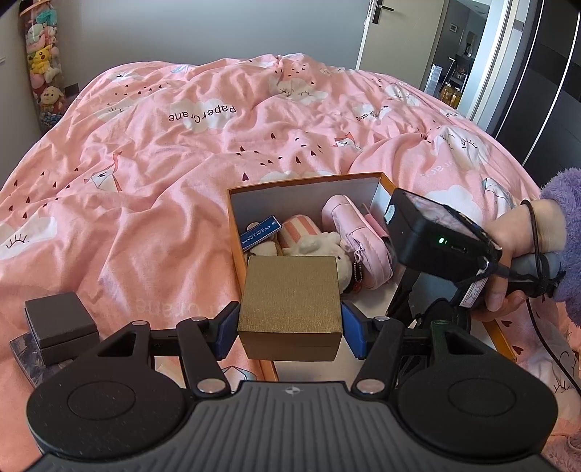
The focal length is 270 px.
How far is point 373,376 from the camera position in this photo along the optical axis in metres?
0.062

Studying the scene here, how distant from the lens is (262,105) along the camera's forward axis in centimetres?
64.2

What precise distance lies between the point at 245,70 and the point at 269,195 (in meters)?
0.589

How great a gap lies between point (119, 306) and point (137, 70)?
1085 millimetres

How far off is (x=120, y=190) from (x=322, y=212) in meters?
0.349

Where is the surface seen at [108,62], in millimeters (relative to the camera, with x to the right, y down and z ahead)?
(-1353, -1335, 1313)

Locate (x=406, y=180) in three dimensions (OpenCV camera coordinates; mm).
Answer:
(198, -107, 431)

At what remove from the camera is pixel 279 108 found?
645 millimetres

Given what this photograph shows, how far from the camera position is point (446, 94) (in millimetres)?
3129

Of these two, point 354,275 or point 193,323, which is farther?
point 354,275

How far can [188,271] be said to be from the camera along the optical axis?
322 mm

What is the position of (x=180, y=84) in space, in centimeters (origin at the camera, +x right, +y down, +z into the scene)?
(-37.9, -54.0, 75.4)

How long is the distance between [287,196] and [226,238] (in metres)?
0.108

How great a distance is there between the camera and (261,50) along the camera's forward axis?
1646mm

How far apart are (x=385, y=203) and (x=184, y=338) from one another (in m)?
0.342

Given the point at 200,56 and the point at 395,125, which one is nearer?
the point at 395,125

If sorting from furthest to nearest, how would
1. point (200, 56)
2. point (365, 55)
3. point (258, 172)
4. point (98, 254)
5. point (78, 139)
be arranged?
point (365, 55) > point (200, 56) > point (78, 139) > point (258, 172) > point (98, 254)

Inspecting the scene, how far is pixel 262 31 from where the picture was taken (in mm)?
1531

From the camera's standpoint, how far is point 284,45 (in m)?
1.655

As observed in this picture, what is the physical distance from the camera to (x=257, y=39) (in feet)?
5.154

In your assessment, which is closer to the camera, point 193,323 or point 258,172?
point 193,323

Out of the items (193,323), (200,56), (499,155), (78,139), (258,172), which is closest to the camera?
(193,323)

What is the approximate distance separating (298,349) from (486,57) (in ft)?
11.926
